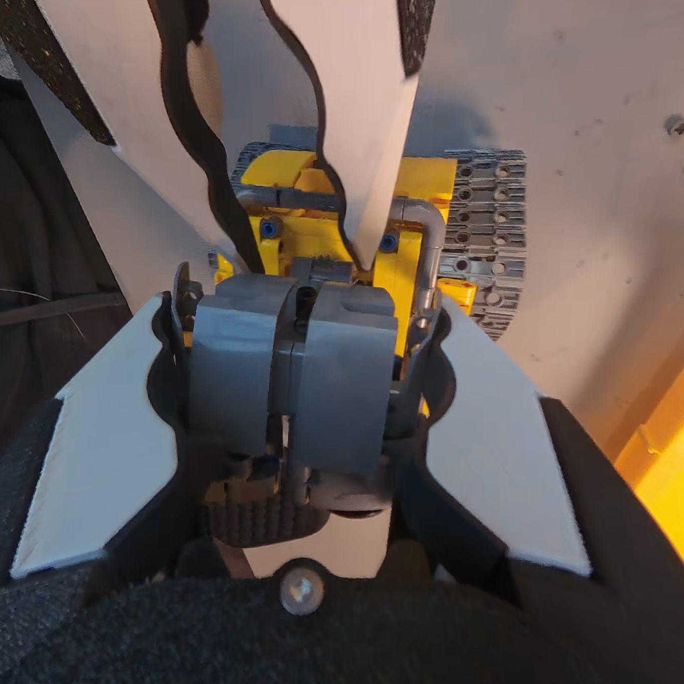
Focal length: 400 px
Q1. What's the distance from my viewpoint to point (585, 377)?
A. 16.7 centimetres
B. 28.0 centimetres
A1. B

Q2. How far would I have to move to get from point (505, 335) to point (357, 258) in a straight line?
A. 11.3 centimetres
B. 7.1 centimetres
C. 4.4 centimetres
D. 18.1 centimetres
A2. D

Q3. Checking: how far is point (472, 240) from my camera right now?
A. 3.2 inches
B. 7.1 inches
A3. B

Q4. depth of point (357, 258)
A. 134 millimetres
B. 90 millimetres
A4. A

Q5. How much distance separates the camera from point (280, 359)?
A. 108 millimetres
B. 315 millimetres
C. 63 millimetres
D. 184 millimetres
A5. A

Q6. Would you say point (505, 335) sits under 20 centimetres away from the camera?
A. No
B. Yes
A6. A

